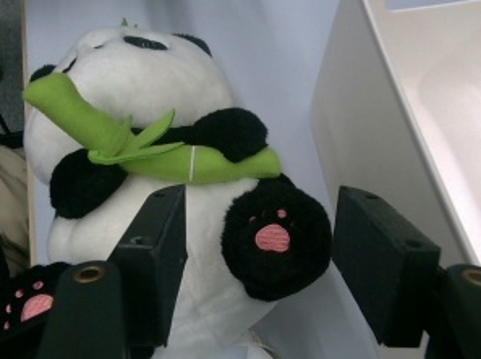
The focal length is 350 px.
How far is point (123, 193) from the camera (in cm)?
17.0
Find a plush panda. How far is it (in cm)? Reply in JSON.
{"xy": [135, 86], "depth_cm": 18.7}
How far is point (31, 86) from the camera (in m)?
0.145
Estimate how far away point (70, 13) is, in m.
0.365
